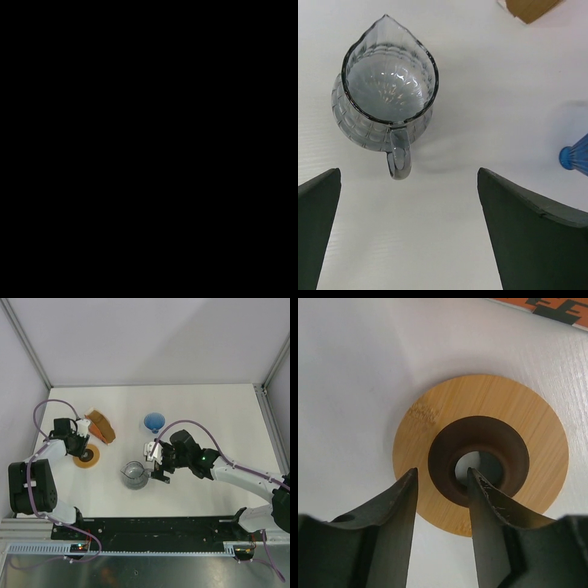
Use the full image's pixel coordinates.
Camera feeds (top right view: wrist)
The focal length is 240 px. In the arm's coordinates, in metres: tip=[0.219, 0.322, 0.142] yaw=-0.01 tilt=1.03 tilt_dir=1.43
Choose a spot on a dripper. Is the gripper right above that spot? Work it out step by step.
Dripper: pixel (584, 155)
Going straight down, the gripper lands at: (394, 174)
Gap right in the image ≈ 0.212 m
Gap up in the image ≈ 0.020 m
Image right, in the arm's axes = (cos(yaw), sin(yaw)) = (cos(-0.01), sin(-0.01)) = (1.000, -0.010)
Image up, in the arm's axes = (-sin(yaw), cos(yaw)) = (0.010, 1.000)
Move = gap right · image right + gap up · image up = 0.212 · (1.000, -0.010) + 0.020 · (0.010, 1.000) = (0.212, 0.018) m
Goal = tip + move = (0.219, 0.322) + (0.212, 0.018) = (0.431, 0.340) m
Distance to move = √(0.212² + 0.018²) = 0.213 m
Lined up (within 0.02 m)? 0.213 ≥ 0.02, so no
